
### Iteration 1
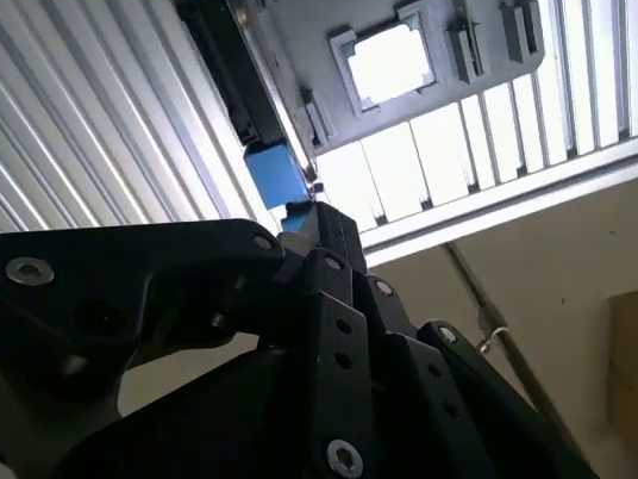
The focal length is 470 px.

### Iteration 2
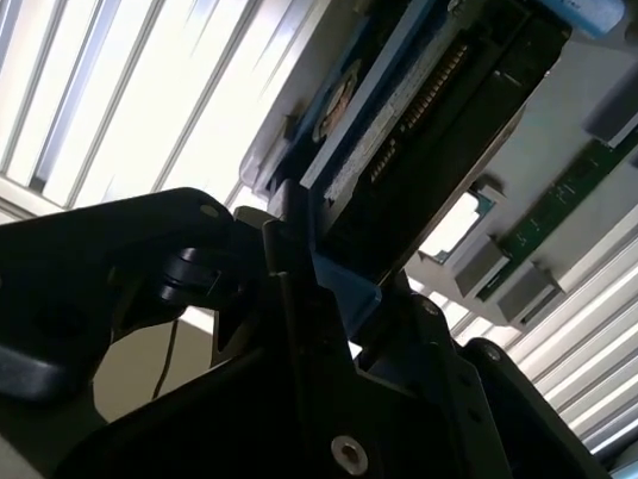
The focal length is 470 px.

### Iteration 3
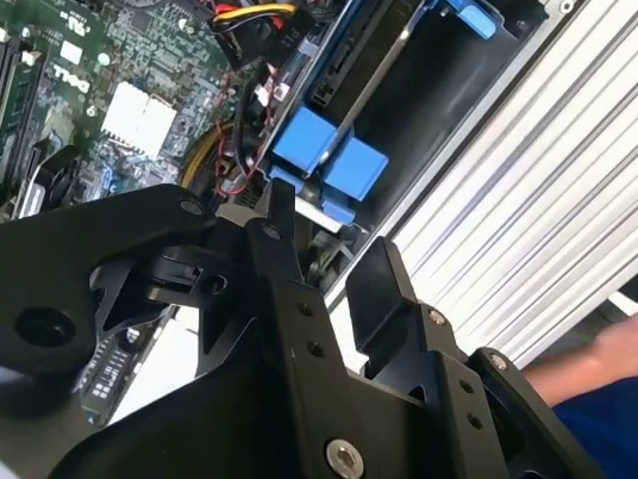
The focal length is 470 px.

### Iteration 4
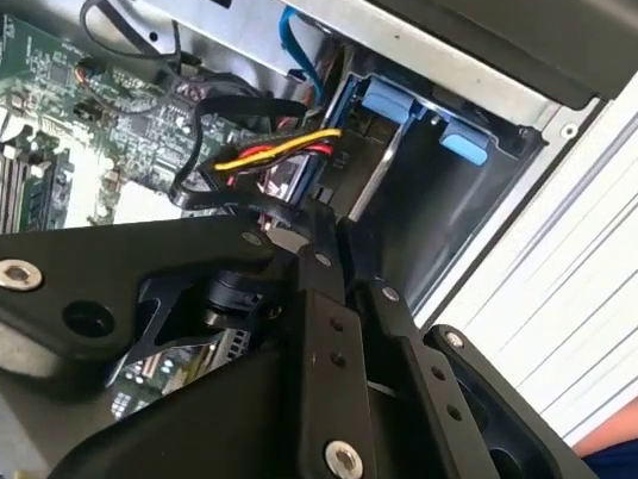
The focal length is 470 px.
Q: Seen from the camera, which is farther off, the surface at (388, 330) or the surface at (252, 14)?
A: surface at (252, 14)
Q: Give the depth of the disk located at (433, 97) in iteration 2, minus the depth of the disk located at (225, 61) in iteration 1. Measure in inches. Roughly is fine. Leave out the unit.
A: -3
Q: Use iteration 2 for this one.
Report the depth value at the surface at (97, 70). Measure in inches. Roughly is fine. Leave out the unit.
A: 10
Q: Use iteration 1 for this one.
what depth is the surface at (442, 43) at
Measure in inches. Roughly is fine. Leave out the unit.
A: 13
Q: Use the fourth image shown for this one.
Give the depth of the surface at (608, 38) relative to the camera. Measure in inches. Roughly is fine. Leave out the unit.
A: 5
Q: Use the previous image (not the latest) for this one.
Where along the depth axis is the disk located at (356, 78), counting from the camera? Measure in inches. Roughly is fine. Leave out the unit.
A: 8
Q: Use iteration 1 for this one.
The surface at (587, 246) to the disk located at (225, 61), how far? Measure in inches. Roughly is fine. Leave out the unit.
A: 54
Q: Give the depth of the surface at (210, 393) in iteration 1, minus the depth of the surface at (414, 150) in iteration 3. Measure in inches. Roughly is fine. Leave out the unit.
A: -7
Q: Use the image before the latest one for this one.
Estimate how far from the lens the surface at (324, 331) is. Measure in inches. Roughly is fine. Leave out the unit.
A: 3
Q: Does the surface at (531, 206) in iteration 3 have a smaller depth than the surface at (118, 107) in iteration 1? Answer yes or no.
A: no
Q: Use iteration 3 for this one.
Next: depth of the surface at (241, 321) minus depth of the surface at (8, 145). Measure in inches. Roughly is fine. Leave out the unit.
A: -10
